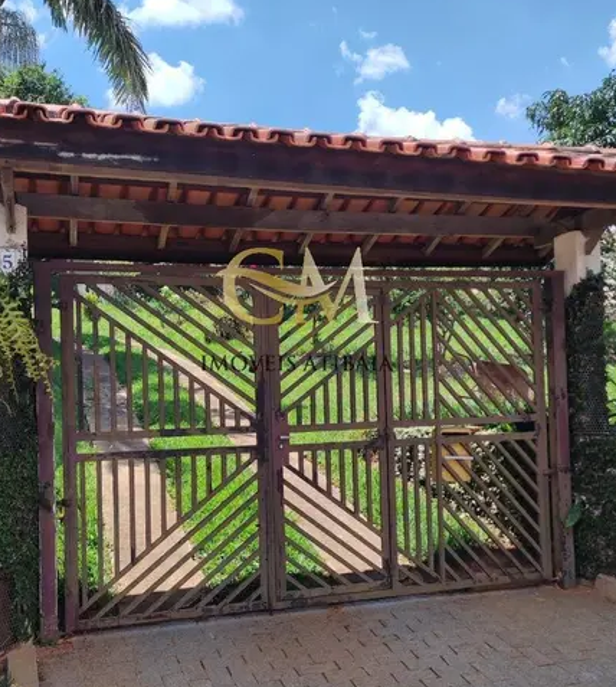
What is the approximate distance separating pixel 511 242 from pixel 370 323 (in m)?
1.60

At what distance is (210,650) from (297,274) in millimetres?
2550

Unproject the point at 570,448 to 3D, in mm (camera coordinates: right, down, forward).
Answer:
(2053, 817, 5717)

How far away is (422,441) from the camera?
5441 millimetres

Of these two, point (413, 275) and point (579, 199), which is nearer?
point (579, 199)

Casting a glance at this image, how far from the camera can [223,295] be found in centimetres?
490

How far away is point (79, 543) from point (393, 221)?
3134mm

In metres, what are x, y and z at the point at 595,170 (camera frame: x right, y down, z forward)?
(1.69, -1.02, 4.23)

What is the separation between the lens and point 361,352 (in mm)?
5402

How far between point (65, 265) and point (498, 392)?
3441 millimetres

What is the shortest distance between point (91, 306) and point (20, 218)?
30.0 inches

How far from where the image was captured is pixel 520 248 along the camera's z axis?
6059 mm

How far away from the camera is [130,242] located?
17.0 feet

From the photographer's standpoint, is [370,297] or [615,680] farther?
[370,297]

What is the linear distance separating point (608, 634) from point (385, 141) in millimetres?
3446

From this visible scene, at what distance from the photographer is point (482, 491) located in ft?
20.8

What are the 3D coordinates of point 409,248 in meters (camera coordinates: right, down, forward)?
(0.82, -0.77, 5.82)

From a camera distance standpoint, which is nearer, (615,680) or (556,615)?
(615,680)

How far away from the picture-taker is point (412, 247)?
5834mm

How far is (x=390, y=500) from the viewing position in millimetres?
5355

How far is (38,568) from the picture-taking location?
14.8ft
